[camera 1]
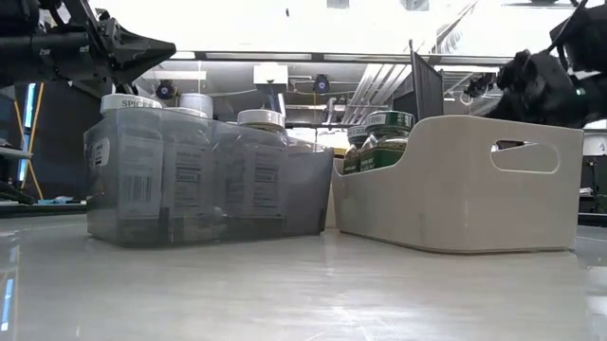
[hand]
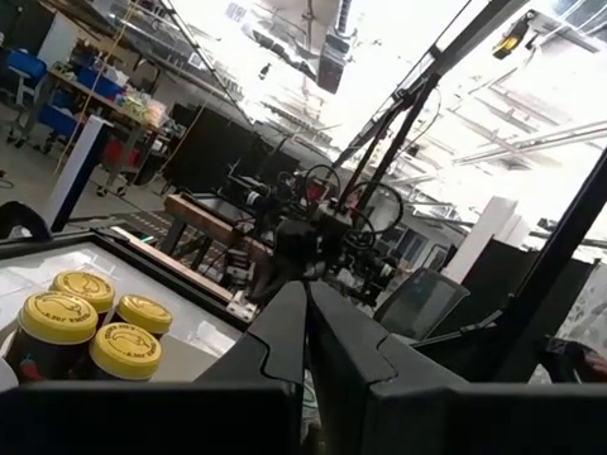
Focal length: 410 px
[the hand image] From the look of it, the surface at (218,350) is 0.61 metres from the camera.
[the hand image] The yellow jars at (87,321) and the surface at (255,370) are 0.26 metres apart.
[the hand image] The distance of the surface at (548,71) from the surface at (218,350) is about 3.61 metres.
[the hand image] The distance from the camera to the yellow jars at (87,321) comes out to 0.27 metres.
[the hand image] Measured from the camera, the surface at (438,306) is 2.38 metres away.
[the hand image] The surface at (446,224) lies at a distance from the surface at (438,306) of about 2.86 metres.
